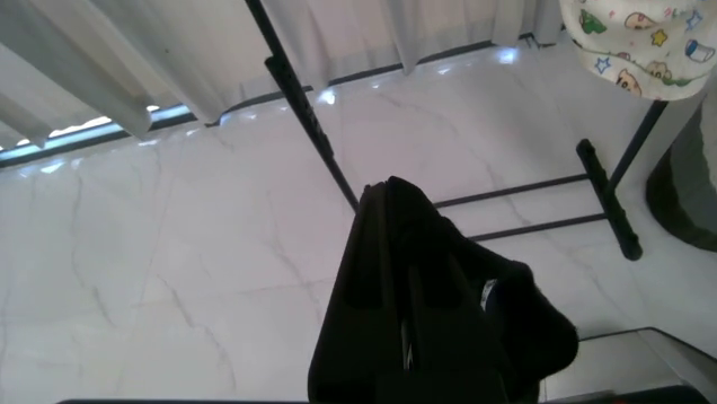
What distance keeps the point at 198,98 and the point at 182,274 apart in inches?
30.36

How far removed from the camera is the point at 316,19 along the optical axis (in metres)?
1.433

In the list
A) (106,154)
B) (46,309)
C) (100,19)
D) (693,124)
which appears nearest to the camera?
(693,124)

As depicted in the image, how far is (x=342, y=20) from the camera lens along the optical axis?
1.441 metres

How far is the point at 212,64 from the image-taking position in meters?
1.563

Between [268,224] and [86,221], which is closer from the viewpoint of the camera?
[268,224]

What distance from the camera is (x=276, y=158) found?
1.527m

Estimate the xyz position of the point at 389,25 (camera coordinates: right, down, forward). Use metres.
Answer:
(0.120, -0.679, 1.411)

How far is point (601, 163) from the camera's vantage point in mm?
1168

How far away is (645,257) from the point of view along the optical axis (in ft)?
3.294

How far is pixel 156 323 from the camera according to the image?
1.285 m

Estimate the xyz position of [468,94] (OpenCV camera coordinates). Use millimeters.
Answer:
(430, -421, 1435)

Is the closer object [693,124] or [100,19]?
[693,124]

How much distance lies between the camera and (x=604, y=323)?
0.953 metres

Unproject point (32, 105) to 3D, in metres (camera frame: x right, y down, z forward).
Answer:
(-1.389, -0.411, 1.549)

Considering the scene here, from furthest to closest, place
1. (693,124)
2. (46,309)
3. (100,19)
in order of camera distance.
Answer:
(46,309), (100,19), (693,124)

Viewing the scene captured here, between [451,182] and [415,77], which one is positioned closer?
[451,182]

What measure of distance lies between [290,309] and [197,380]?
1.180 feet

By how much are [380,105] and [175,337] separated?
115.5 cm

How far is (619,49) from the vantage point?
21.33 inches

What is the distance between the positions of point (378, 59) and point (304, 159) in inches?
21.14

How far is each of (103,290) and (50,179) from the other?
31.26 inches

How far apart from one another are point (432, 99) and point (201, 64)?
98.1 cm
